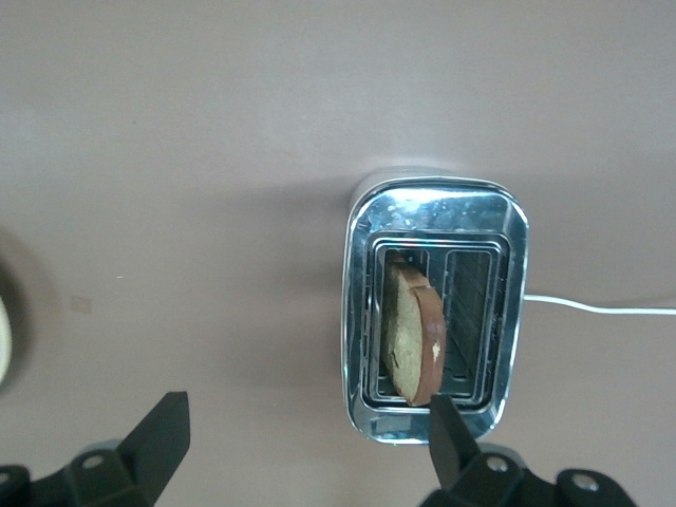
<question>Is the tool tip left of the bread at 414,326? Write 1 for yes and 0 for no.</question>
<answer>1</answer>
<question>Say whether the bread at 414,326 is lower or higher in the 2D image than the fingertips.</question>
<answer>The bread at 414,326 is higher in the 2D image.</answer>
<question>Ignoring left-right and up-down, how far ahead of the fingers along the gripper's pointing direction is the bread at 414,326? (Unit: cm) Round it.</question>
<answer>About 15 cm, forward only.</answer>
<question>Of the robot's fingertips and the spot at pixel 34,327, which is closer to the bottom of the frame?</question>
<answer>The robot's fingertips are closer to the bottom edge than the spot at pixel 34,327.</answer>
